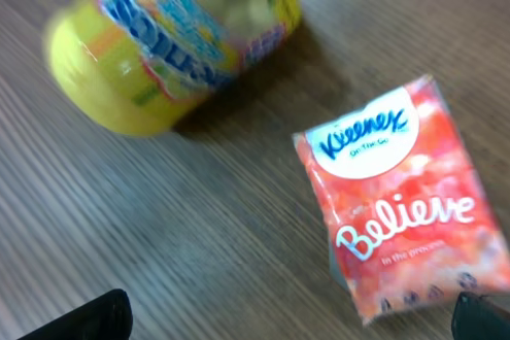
Suppose the yellow container at 143,55 gets nudged to the right in the picture; would it end up more centred?

Yes

If only the left half of the picture were kept, would the part of the yellow container at 143,55 be cropped out?

No

